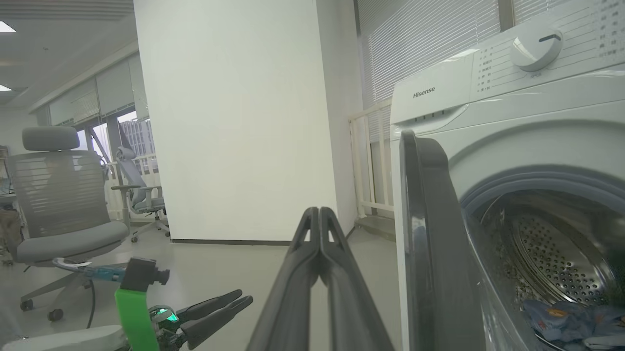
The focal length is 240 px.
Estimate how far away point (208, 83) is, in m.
1.860
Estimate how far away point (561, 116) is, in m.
0.279
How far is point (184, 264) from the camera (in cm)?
171.3
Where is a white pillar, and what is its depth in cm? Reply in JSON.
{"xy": [235, 122], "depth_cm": 183.2}
